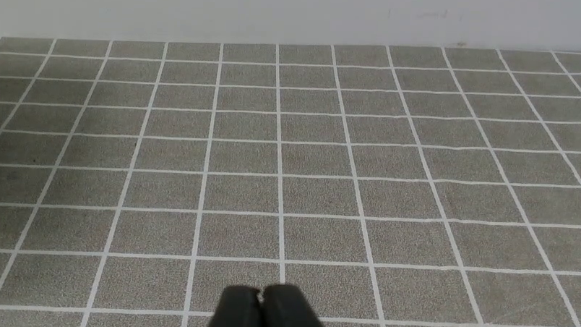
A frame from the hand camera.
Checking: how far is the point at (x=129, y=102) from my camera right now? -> Approximately 49.5 centimeters.
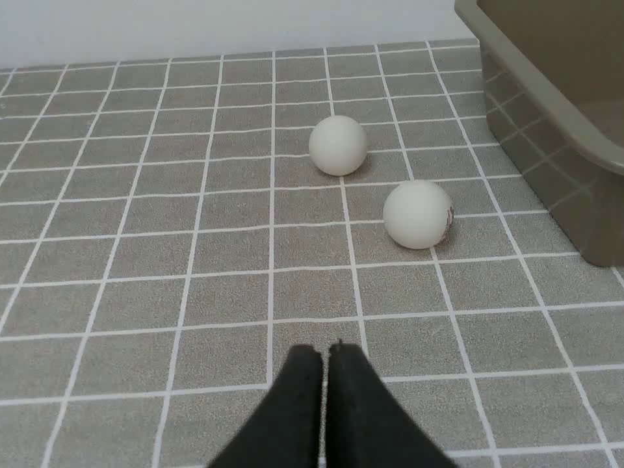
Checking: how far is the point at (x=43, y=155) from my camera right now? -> Approximately 43.7 centimeters.
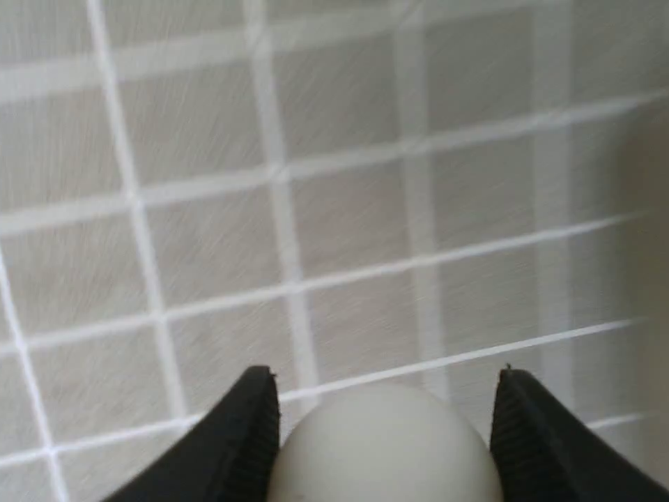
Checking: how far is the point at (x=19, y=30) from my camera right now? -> Approximately 21.6 centimeters.
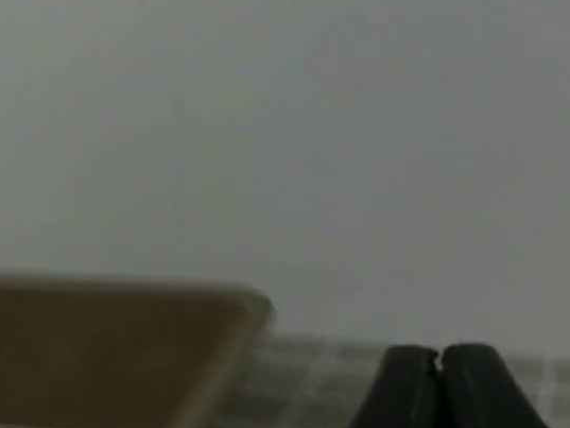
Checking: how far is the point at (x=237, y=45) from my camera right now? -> Approximately 60.6 centimeters.
